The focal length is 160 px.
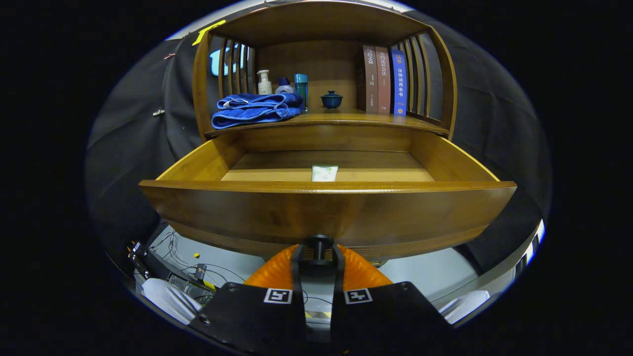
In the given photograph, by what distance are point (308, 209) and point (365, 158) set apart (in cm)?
28.5

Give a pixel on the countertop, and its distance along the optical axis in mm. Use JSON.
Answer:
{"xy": [346, 118], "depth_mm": 272}

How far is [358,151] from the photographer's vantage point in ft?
1.330

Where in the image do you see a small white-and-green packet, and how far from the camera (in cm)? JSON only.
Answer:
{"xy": [324, 173], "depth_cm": 29.9}

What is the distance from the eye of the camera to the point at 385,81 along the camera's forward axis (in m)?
0.335

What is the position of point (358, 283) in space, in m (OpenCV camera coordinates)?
(0.023, 0.069, 0.079)

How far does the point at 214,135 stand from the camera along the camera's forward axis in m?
0.289

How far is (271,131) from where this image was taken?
38.9cm

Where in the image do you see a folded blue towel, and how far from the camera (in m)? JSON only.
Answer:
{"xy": [257, 110], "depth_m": 0.263}

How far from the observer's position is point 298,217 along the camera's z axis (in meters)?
0.130

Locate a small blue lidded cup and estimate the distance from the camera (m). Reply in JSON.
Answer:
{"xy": [331, 100], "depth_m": 0.430}

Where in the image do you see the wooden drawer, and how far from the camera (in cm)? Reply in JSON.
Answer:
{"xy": [326, 207], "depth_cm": 12.3}

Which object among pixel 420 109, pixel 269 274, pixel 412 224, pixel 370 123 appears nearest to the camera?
pixel 269 274

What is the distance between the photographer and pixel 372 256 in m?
0.148

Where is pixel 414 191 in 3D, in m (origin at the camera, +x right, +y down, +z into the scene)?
(0.074, 0.006, 0.112)

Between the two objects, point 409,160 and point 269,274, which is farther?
point 409,160

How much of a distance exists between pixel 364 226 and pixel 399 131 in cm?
34.7

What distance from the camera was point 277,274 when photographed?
0.089m

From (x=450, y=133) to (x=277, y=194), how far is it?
13.91 inches

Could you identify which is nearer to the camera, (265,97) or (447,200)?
(447,200)

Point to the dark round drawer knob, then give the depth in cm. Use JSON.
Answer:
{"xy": [319, 243], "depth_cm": 13.7}

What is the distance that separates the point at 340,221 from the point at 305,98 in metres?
0.465

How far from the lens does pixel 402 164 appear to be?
343 mm
